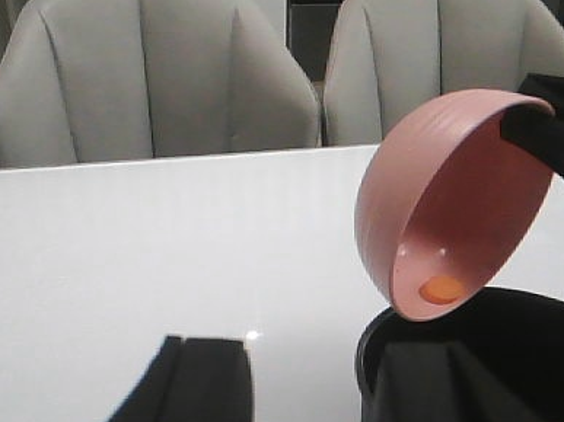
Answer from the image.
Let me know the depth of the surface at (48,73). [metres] 1.048 m
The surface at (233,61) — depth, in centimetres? 111.4 cm
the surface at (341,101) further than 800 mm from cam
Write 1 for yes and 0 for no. 1
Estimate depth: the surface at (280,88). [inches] 42.7 in
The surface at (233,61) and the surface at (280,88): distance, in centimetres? 8.9 cm
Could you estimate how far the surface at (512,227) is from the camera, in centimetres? 41.3 cm
